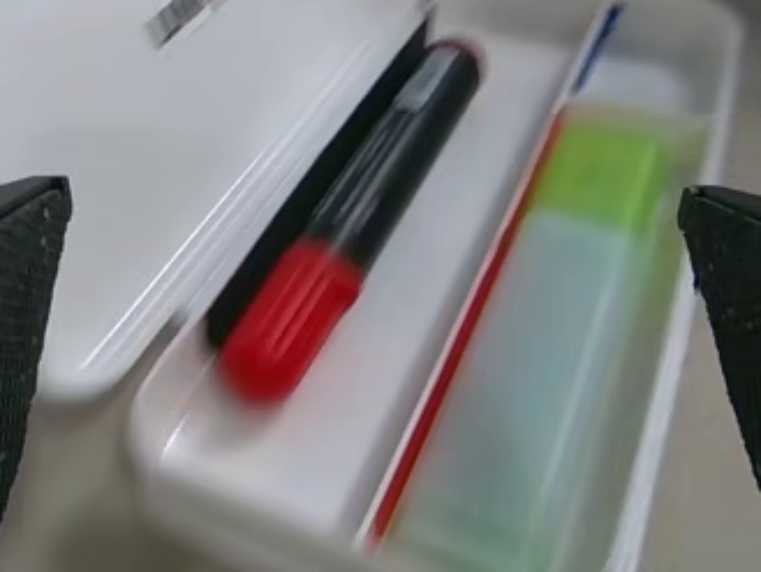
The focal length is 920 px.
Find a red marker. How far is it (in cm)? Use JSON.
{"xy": [315, 279], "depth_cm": 20.0}
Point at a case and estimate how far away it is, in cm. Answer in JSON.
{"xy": [151, 5], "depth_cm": 20.4}
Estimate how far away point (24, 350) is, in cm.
8.7
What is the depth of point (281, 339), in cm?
18.9
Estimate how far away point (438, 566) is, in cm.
15.8
